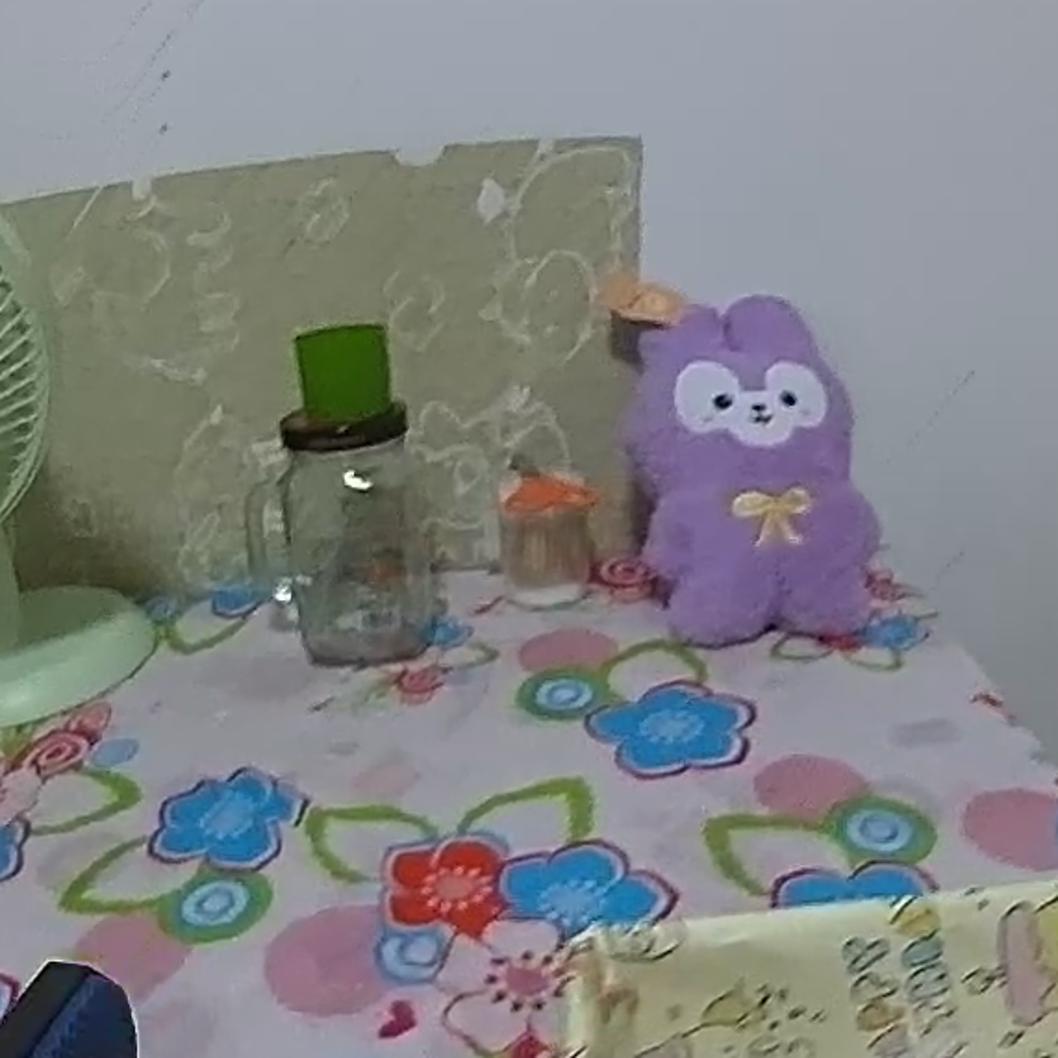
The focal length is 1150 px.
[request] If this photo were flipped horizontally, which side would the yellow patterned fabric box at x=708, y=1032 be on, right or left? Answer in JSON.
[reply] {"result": "left"}
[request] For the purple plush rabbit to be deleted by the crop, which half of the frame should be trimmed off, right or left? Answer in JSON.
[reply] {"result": "right"}
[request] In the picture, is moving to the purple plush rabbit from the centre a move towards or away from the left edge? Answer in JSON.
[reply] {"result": "away from"}
